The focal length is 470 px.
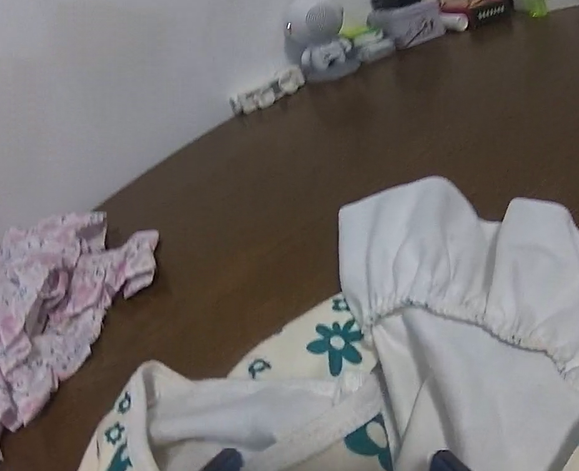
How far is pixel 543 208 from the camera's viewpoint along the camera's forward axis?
257 mm

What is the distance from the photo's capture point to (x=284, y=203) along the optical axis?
16.35 inches

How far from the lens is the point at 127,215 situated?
21.84 inches

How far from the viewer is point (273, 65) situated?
27.50 inches

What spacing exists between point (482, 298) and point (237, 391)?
12.2cm

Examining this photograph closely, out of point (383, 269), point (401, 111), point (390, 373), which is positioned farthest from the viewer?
point (401, 111)

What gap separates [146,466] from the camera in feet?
0.566

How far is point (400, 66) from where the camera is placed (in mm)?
623

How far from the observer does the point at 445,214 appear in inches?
10.48

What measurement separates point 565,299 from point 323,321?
0.125m

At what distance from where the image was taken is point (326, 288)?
304 millimetres

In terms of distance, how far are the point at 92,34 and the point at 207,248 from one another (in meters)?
0.392

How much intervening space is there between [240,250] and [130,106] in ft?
1.209

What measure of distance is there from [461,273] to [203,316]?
0.193m

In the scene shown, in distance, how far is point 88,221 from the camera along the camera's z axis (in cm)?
50.4

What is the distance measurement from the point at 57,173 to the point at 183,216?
10.53 inches

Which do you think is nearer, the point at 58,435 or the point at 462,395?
the point at 462,395

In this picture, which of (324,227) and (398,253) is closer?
(398,253)

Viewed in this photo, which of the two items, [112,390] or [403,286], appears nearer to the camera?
[403,286]

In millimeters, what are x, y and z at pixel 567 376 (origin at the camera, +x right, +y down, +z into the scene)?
(118, 55, 166)

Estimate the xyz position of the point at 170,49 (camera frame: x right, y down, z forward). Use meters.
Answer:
(-0.171, -0.275, 0.621)

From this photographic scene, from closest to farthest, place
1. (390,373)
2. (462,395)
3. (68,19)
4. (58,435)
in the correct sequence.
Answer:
1. (462,395)
2. (390,373)
3. (58,435)
4. (68,19)

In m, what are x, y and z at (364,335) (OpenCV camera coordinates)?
(0.036, 0.047, 0.217)
